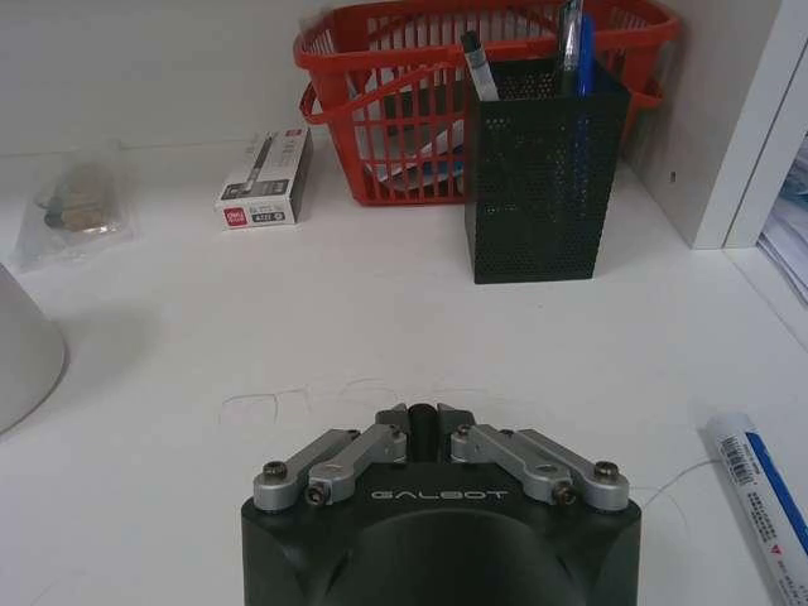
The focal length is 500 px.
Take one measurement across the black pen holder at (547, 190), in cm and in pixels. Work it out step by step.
Actual size ≈ 12.6 cm
Edge pixels: (547, 59), (547, 279)
Apparent size = 279 - 59 = 220 px
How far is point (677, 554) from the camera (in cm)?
17.5
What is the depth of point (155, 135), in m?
0.52
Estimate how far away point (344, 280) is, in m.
0.32
